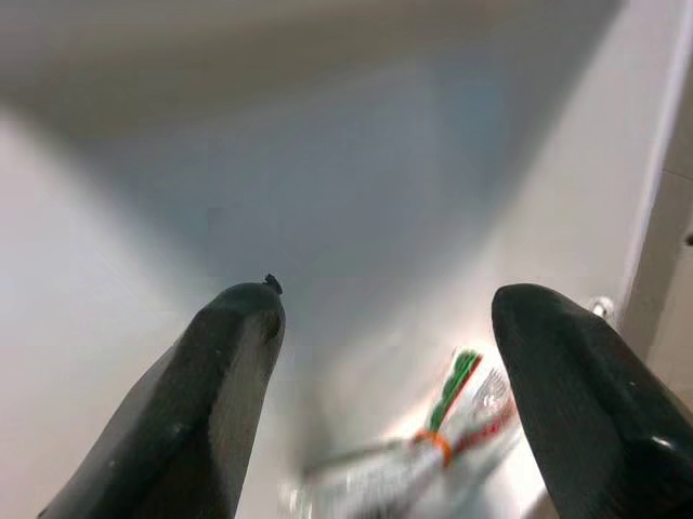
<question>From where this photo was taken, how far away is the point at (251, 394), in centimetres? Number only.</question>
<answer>7.7</answer>
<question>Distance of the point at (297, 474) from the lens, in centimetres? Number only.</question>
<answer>21.9</answer>
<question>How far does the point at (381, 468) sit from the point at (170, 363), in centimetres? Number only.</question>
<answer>18.9</answer>
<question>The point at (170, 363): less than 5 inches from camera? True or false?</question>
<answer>True</answer>
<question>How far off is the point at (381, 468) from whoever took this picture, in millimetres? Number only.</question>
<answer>225</answer>
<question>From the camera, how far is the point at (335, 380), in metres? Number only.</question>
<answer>0.223</answer>
